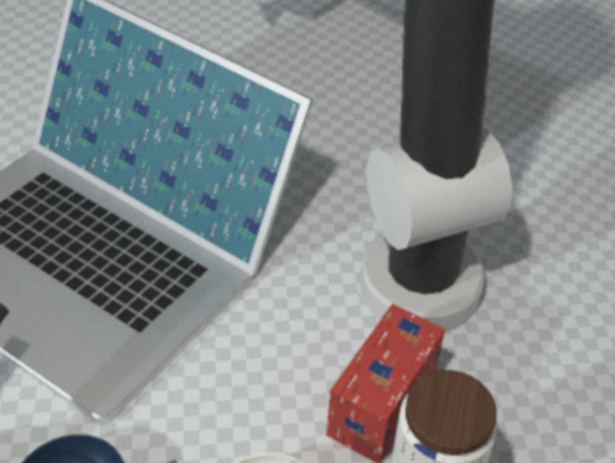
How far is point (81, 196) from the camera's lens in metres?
1.146

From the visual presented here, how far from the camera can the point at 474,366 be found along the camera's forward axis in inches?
39.59

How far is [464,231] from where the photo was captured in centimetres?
97.4

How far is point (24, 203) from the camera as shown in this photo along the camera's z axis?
113.4 centimetres

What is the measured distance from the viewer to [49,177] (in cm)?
116.7

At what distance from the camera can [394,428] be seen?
0.911m

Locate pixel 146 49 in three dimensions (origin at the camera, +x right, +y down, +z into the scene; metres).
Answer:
(-0.187, -0.211, 1.084)

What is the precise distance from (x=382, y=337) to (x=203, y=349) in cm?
20.4

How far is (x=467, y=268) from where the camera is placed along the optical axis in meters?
1.055

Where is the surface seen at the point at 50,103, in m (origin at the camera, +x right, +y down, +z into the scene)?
(-0.318, -0.159, 1.174)

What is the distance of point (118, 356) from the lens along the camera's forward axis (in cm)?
98.8

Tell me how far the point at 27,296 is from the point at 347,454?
15.32 inches

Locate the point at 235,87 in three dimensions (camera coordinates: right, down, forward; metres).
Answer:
(-0.079, -0.159, 1.033)

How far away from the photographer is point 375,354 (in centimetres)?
91.4

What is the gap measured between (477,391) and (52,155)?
0.642 meters
